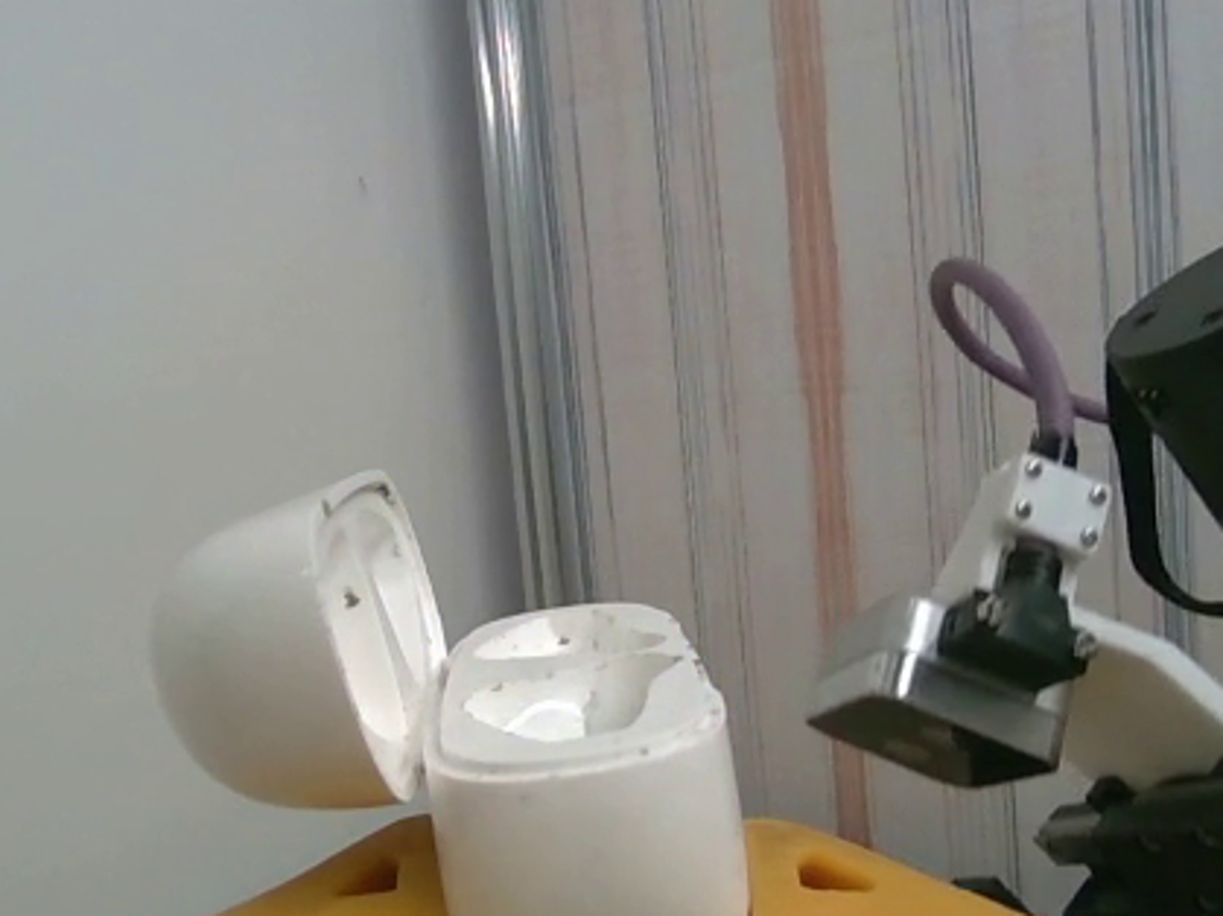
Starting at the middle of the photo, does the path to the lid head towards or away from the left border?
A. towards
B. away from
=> A
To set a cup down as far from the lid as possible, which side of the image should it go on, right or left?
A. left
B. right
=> B
